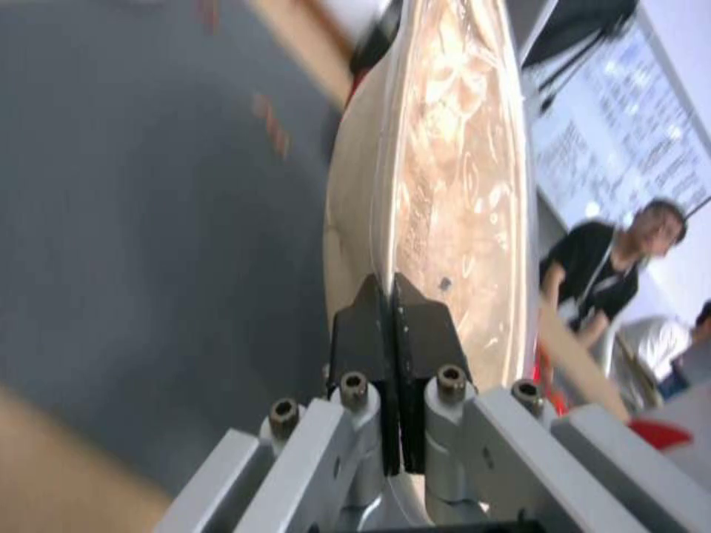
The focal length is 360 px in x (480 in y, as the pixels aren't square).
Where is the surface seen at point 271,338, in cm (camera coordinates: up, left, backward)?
(-2.8, 4.5, -19.5)

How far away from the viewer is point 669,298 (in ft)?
9.34

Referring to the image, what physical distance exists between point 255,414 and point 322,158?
22.5 cm

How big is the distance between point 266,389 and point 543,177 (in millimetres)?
2811

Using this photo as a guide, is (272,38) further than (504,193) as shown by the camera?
Yes

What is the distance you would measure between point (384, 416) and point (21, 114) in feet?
0.61

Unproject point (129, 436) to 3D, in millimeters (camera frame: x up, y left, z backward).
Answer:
(-45, 81, -128)

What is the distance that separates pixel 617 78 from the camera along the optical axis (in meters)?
2.25

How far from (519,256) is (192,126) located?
21.1 cm

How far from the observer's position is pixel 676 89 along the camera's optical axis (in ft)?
7.41

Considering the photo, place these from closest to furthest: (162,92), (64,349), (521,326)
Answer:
(64,349)
(521,326)
(162,92)

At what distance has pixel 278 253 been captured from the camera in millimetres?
234

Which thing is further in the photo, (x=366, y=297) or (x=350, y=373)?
(x=366, y=297)

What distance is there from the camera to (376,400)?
3.78 inches

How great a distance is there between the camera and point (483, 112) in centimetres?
19.6

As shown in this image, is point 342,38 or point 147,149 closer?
point 147,149

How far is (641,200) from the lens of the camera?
8.357 feet

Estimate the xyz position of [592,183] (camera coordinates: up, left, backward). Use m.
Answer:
(0.458, -1.681, -2.526)

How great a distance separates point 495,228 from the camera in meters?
0.20

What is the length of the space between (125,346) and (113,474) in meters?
0.04

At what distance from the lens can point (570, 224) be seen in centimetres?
267.8

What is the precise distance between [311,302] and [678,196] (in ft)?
10.72

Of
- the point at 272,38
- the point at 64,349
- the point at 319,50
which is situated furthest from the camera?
the point at 319,50
